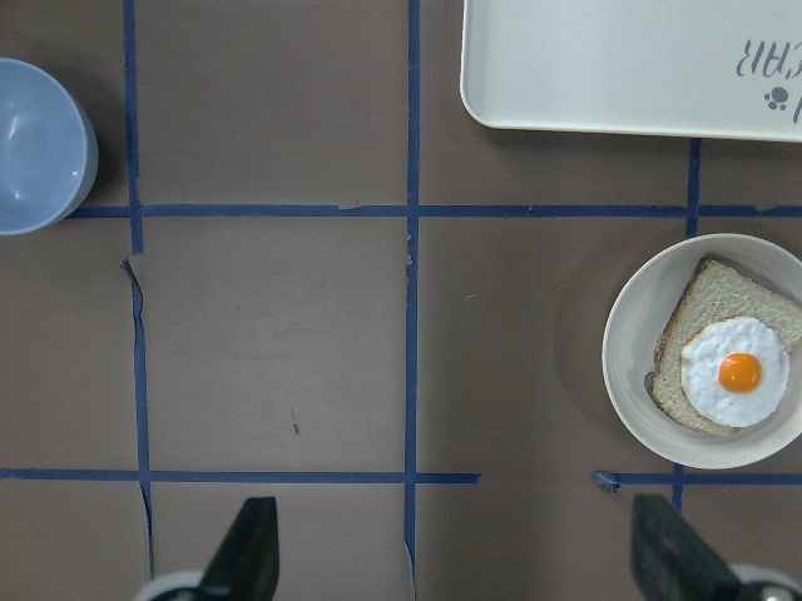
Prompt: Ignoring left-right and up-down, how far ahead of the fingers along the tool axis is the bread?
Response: 32.9 cm.

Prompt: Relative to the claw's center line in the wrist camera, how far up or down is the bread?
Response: Up: 3.0 cm.

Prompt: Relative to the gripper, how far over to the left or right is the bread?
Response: Right: 25.2 cm.

